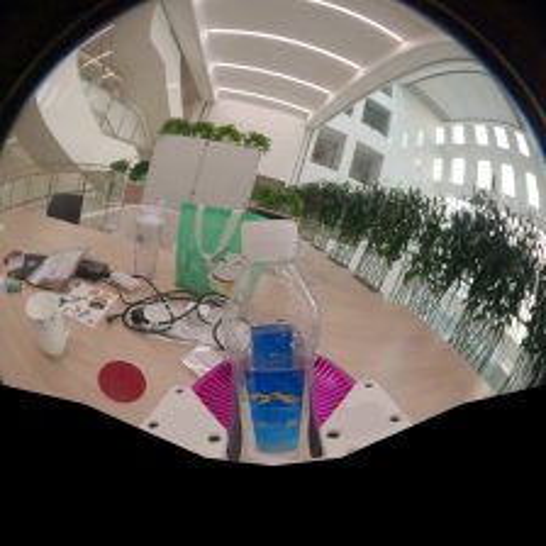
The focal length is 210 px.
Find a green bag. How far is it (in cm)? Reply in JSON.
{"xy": [208, 237], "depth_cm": 53.5}
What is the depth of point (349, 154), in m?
5.26
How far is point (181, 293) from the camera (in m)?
0.56
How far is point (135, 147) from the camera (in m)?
4.09
